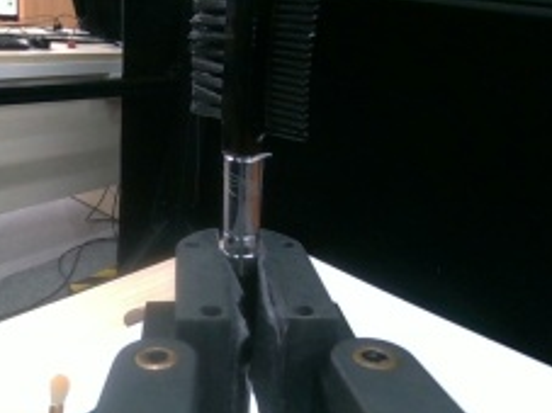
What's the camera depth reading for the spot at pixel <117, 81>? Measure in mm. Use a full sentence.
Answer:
The camera is separated from the spot at pixel <117, 81> by 1273 millimetres.
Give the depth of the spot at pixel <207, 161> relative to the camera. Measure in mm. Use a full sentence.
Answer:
The spot at pixel <207, 161> has a depth from the camera of 1537 millimetres.
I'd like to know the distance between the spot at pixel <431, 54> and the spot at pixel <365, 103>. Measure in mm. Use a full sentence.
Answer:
The direct distance between the spot at pixel <431, 54> and the spot at pixel <365, 103> works out to 162 millimetres.
